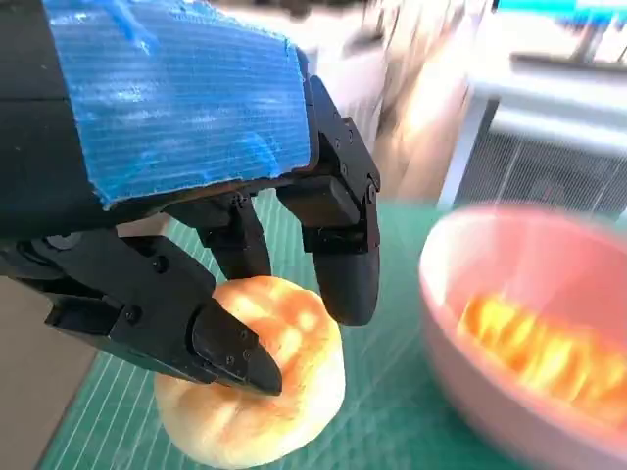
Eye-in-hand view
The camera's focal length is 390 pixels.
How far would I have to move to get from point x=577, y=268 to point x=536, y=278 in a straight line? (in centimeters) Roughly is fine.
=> 3 centimeters
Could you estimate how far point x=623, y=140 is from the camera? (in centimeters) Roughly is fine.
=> 88 centimeters
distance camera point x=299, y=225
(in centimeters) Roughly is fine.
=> 43 centimeters
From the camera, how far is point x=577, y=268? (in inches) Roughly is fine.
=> 12 inches
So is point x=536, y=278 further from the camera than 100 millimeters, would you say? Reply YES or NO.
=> YES
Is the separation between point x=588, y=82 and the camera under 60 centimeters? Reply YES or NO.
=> NO
